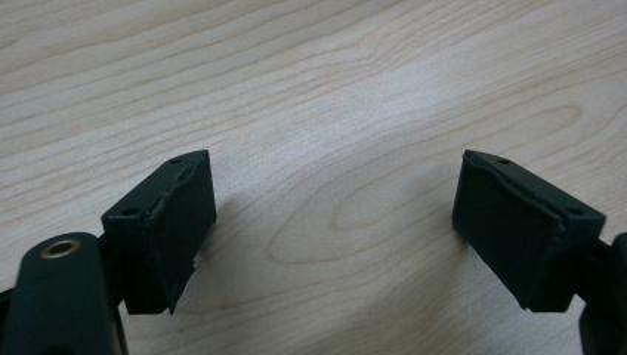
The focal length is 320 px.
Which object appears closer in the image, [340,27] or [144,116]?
[144,116]

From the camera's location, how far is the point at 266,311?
0.093 meters

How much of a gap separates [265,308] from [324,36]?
111mm

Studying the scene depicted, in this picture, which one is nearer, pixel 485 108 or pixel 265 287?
pixel 265 287

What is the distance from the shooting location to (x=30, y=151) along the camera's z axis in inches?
4.40

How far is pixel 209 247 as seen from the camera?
0.100 m

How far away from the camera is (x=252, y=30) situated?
139 millimetres

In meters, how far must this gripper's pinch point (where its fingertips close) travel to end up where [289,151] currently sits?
0.022

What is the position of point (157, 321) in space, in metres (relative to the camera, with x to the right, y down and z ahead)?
(-0.045, 0.041, 0.091)

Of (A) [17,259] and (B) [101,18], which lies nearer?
(A) [17,259]

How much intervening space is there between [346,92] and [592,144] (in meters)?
0.094

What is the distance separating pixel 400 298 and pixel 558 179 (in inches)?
2.86

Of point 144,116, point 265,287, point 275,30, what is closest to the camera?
point 265,287

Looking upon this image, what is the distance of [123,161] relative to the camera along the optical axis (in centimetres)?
11.1

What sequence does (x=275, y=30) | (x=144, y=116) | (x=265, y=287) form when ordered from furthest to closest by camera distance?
(x=275, y=30), (x=144, y=116), (x=265, y=287)

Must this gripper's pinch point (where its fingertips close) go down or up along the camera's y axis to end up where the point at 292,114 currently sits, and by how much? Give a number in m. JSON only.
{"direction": "up", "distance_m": 0.026}

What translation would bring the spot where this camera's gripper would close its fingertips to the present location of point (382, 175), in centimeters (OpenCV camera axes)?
(1.4, -0.3, 0.0)

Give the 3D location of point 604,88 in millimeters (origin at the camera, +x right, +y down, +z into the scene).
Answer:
(120, -37, 131)

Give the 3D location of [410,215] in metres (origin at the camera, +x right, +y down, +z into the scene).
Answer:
(0.032, 0.012, 0.106)

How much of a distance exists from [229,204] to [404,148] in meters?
0.064

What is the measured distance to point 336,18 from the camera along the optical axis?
0.144 m

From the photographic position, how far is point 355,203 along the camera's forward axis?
10.7cm

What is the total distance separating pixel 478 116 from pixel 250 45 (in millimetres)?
97

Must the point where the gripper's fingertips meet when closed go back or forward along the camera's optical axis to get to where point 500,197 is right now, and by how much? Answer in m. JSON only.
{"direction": "back", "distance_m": 0.032}

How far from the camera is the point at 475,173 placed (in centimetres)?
8.8

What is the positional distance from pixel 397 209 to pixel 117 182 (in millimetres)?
95

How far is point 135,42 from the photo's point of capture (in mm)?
134
